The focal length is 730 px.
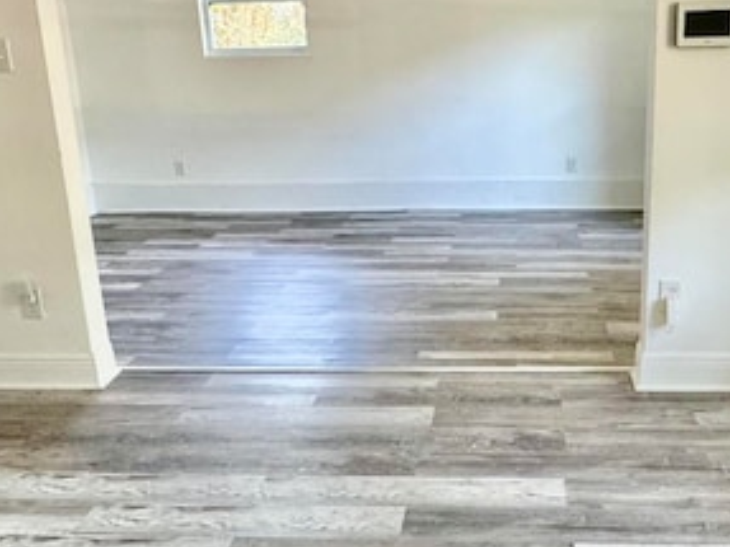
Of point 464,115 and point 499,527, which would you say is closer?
point 499,527

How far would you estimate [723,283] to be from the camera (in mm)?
2593

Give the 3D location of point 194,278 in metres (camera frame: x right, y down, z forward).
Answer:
(-0.98, 0.01, 4.61)

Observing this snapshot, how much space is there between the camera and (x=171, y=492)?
2.45 metres

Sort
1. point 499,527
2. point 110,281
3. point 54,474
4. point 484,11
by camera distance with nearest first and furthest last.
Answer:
point 499,527 → point 54,474 → point 110,281 → point 484,11

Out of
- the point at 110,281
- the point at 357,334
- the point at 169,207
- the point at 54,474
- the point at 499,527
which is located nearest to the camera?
the point at 499,527

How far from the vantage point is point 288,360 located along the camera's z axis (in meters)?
3.34

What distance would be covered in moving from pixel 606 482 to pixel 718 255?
3.18 ft

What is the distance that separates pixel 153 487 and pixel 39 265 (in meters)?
1.14

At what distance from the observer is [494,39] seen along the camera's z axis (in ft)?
18.3

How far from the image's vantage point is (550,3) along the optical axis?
5.41m

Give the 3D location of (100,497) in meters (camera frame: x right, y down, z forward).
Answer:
(-0.79, 0.68, 2.46)

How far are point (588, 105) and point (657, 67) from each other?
328 centimetres

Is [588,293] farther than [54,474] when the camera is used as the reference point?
Yes

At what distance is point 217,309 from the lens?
4.06m

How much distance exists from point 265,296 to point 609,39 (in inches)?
131

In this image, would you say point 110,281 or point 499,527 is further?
point 110,281

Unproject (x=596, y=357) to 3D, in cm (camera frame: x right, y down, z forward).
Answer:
(102, 36, 308)

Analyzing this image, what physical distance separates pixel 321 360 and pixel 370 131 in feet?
10.2

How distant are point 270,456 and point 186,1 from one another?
15.0 feet

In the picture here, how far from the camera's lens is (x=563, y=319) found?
354 centimetres

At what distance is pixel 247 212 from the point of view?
6334mm

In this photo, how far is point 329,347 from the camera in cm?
345
